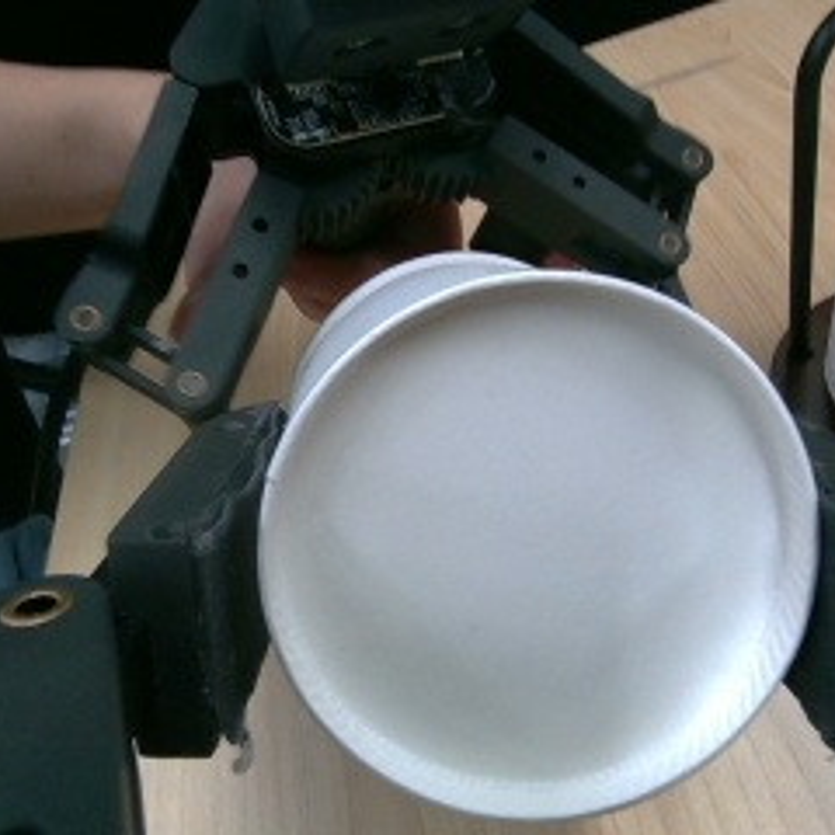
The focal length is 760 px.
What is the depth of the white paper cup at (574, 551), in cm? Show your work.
True size ≈ 5.7 cm
Edge pixels: (262, 495), (814, 594)
Size in pixels = √((814 − 262)² + (594 − 495)²) = 561 px
Distance from the camera = focal length × true size / size in pixels = 760 × 5.7 / 561 = 7.7 cm
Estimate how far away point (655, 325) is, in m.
0.073
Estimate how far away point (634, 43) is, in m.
0.483
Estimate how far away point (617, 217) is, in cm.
16.0
